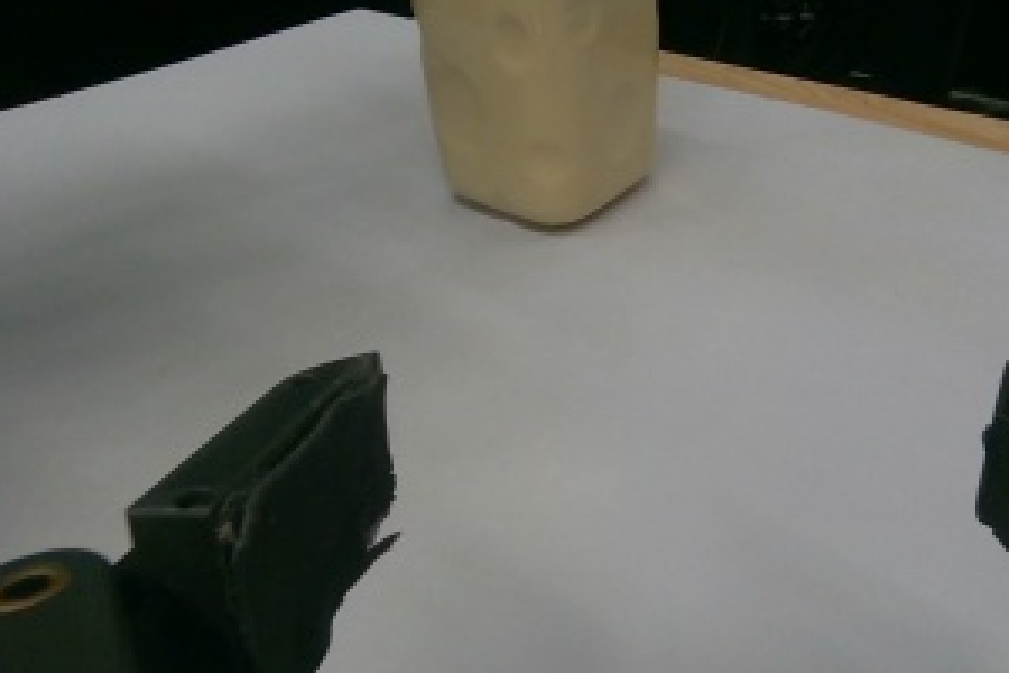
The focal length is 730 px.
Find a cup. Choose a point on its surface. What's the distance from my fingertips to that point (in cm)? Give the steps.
Where the fingertips would meet: at (668, 398), depth ≈ 11.2 cm
Cup: at (549, 68), depth ≈ 27.4 cm
Ahead = object depth − fingertip depth = 27.4 − 11.2 = 16.2 cm
Right of the fingertips ≈ -3.2 cm
Down from the fingertips ≈ -11.4 cm
Total distance = √(ahead² + right² + down²) = √(16.2² + (-3.2)² + (-11.4)²) = 20.1 cm
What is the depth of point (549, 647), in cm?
17.5
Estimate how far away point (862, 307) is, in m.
0.276
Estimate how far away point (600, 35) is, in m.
0.280
